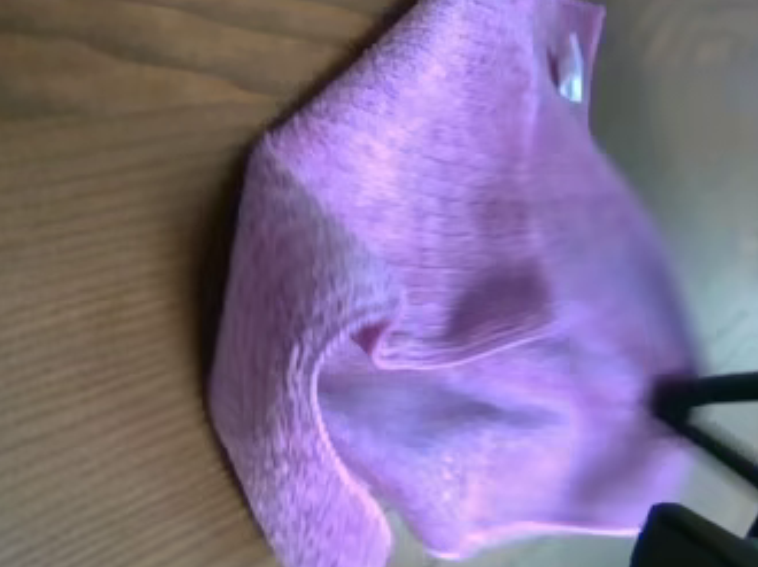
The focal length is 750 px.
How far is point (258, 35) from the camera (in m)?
0.249
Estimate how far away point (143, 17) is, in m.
0.217
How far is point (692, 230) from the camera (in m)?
0.580
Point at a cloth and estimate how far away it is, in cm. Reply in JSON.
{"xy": [451, 322], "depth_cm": 29.9}
